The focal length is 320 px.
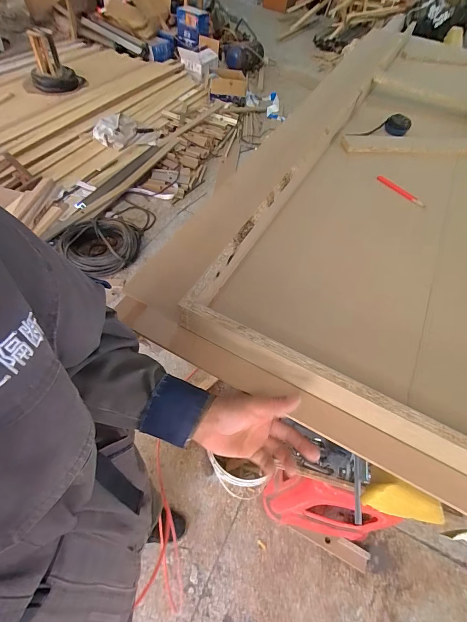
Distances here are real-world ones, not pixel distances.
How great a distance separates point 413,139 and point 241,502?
4.578 ft

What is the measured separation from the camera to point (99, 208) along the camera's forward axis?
231.5 centimetres

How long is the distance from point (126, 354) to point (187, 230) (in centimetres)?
197.6

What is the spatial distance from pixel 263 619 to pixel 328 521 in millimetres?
393

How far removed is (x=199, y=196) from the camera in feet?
8.030

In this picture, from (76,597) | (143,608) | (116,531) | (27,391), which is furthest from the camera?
(143,608)

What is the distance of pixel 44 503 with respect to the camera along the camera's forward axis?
0.213 m

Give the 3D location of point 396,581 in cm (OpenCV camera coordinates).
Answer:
(60.5, 100.8, 117.7)

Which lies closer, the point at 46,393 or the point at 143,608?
the point at 46,393

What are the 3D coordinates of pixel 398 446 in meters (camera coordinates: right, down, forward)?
(0.211, 0.173, 0.405)

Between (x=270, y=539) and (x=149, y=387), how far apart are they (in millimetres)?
1153

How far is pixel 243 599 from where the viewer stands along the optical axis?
1.120 metres

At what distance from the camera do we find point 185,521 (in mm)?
1188

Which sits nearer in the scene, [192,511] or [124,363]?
[124,363]

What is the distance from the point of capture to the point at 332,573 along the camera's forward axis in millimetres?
1176

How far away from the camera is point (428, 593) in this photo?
1.172 metres

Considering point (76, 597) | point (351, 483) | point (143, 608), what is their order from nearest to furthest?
point (76, 597) < point (351, 483) < point (143, 608)

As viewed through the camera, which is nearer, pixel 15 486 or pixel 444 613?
pixel 15 486

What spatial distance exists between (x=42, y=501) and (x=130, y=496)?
0.276 meters

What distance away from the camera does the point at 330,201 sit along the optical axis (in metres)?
0.841

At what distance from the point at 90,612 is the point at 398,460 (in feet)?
1.390

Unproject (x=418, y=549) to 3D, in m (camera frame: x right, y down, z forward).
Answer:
(0.731, 0.941, 1.249)

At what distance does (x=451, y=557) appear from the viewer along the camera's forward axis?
1.242 m
